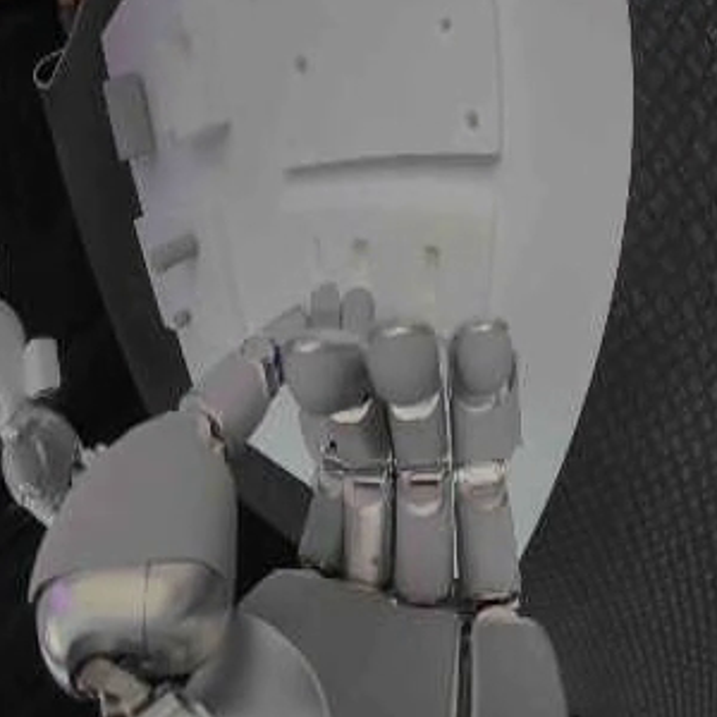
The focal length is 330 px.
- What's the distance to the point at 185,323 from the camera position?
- 27.9 cm.
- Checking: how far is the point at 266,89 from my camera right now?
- 15.4 cm.
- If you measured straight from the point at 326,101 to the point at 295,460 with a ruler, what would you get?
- 23.6 cm.
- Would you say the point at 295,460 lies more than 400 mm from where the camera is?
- No.
